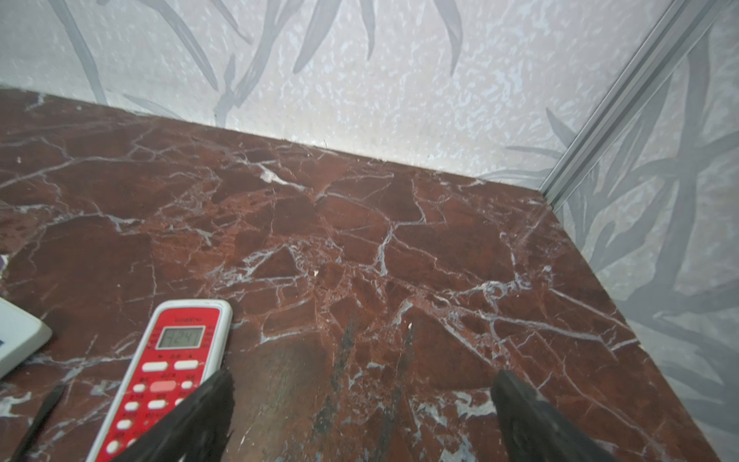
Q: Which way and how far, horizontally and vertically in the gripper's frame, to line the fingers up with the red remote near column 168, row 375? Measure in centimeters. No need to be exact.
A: left: 12, then down: 7
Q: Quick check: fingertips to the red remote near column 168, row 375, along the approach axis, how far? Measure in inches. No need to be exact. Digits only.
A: 2
